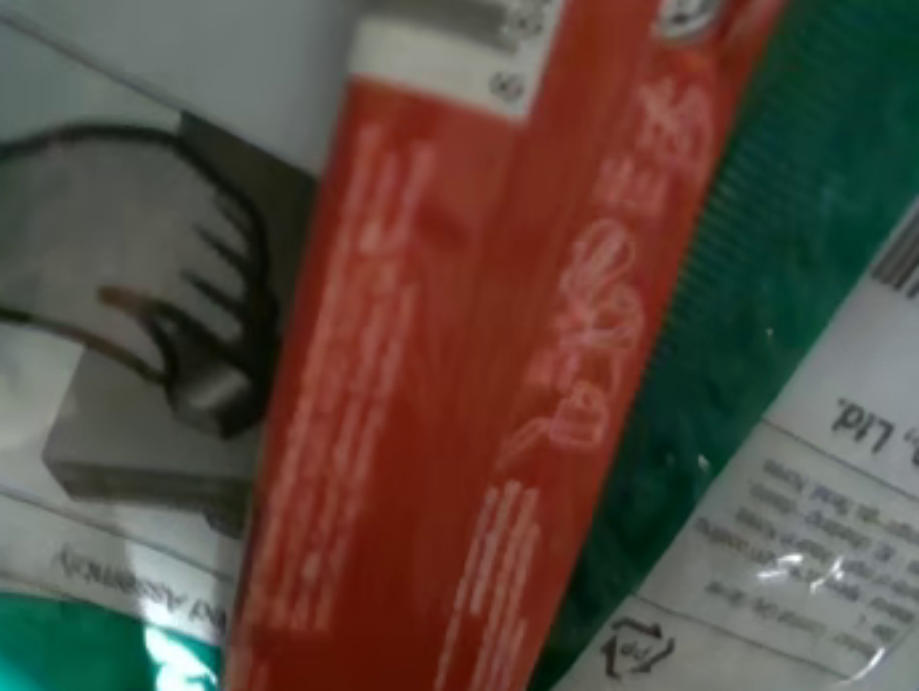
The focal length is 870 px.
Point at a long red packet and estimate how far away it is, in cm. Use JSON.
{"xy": [540, 107], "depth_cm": 6.0}
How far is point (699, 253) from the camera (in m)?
0.08
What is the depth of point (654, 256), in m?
0.07
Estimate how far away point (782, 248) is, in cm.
7.7
